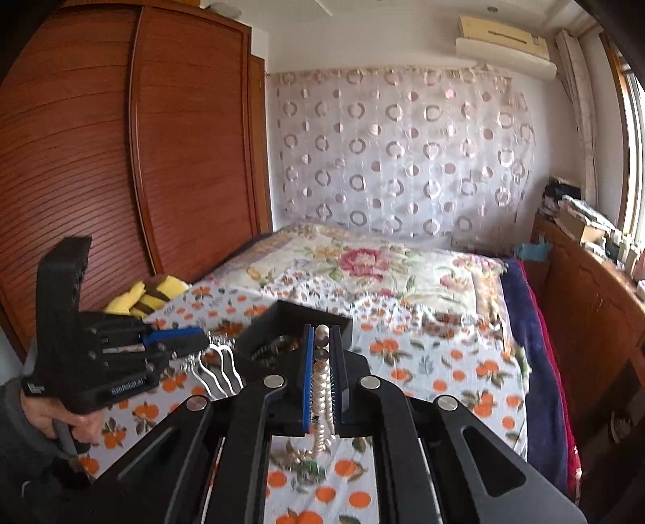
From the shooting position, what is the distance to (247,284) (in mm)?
966

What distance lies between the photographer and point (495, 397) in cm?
24.6

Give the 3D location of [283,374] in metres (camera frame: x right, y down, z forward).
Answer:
(-0.014, 0.037, 0.085)

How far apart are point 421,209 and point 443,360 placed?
1849 mm

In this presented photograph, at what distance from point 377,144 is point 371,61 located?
778 mm

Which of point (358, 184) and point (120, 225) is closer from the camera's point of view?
point (120, 225)

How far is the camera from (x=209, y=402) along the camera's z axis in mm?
66

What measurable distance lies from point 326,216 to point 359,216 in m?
0.32

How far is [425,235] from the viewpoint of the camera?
199.9cm

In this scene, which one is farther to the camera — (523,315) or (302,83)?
(302,83)

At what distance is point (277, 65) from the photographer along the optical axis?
68.45 inches

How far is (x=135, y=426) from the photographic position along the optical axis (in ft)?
0.70

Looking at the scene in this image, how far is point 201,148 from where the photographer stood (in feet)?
3.17

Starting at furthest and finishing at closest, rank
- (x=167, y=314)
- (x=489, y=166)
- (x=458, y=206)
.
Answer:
(x=458, y=206)
(x=489, y=166)
(x=167, y=314)

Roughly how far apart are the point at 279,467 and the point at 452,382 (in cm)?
24.9

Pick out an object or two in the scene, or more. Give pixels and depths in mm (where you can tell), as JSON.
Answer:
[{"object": "pearl necklace", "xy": [320, 398]}, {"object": "wooden wardrobe", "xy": [120, 161], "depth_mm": 635}]

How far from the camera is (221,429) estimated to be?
0.207 feet

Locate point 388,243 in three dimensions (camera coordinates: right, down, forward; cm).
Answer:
(38.6, -16.6, 139.7)
